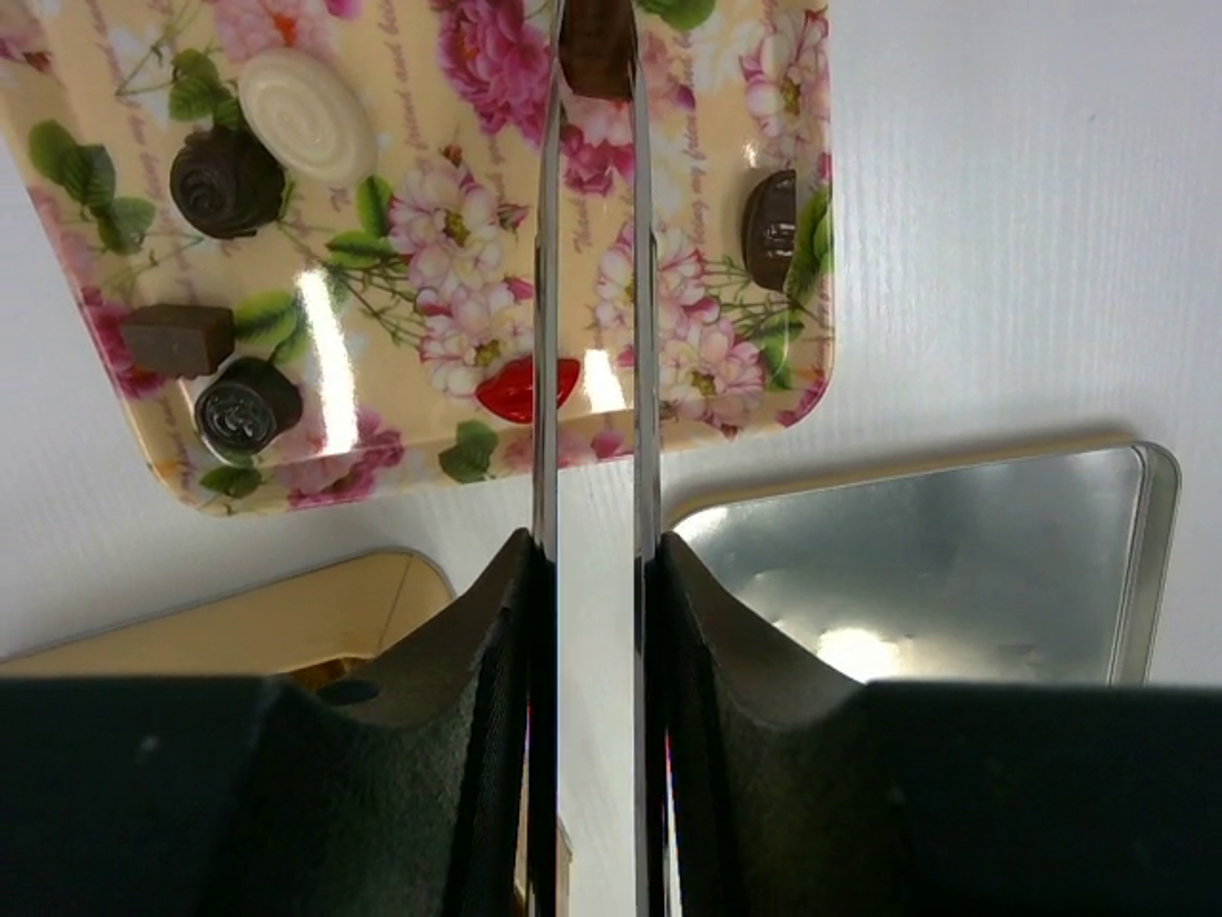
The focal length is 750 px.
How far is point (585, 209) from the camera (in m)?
0.217
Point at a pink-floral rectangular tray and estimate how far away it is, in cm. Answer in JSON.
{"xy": [384, 291], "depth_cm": 22.3}
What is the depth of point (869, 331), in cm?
24.0
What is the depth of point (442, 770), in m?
0.056
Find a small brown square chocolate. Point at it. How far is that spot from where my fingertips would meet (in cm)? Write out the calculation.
Where the fingertips would meet: pixel (595, 554), depth ≈ 14.9 cm
Small brown square chocolate: pixel (180, 342), depth ≈ 20.8 cm
Forward = object depth − fingertip depth = 20.8 − 14.9 = 5.9 cm
Right of the fingertips ≈ -11.8 cm
Down from the fingertips ≈ -5.2 cm
Total distance = √(forward² + right² + down²) = √(5.9² + (-11.8)² + (-5.2)²) = 14.2 cm
